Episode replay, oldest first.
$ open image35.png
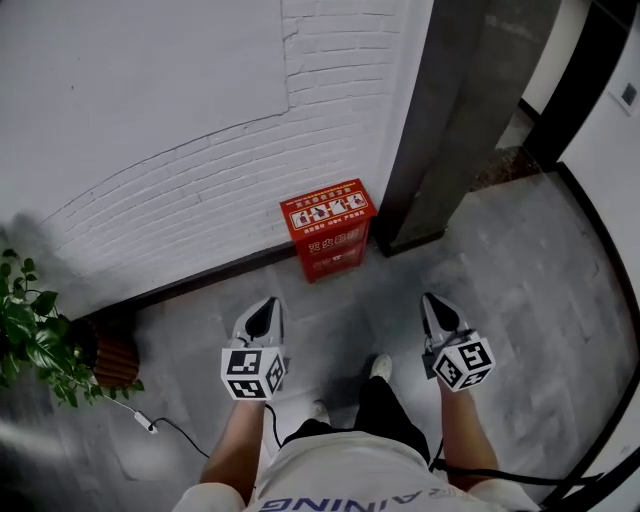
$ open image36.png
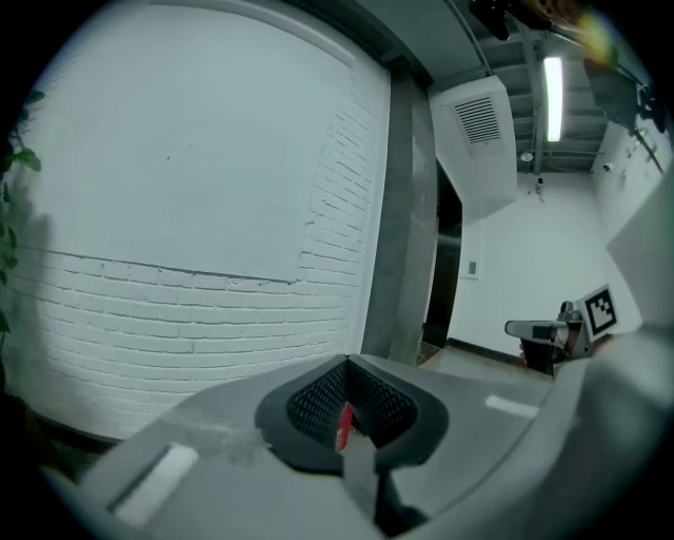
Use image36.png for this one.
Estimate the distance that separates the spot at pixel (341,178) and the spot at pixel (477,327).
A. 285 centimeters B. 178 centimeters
A

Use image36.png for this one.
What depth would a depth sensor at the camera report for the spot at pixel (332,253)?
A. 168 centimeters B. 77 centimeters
B

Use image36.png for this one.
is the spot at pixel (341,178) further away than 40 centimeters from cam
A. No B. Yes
B

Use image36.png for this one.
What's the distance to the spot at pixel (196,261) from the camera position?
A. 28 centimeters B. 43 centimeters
B

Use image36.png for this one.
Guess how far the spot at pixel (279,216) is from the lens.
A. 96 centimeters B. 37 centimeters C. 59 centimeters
C

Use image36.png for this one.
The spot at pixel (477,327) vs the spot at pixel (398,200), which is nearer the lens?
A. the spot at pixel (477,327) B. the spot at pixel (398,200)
B

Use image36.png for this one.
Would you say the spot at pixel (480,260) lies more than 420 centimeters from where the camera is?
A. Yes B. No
B

